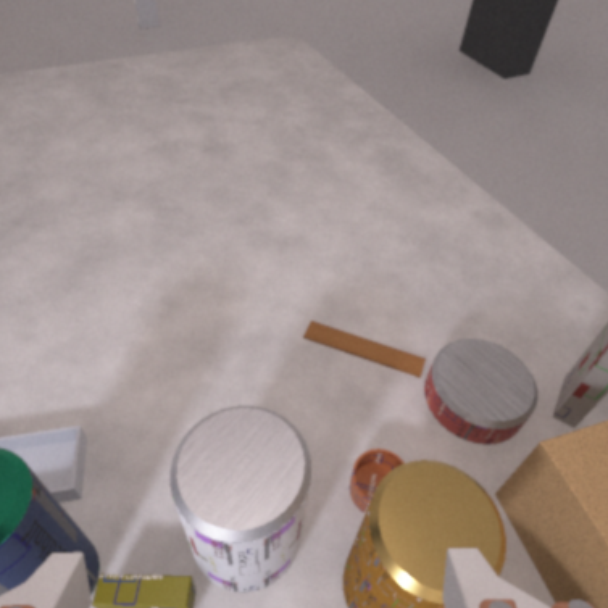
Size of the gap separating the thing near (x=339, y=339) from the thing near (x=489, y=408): 0.4 centimeters
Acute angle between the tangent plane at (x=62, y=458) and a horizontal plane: 0°
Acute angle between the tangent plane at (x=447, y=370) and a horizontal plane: 1°
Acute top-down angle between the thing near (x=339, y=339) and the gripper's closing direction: 21°
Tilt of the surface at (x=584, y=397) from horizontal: 90°
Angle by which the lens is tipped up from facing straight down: 42°
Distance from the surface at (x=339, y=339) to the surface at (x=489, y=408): 14.1 centimeters
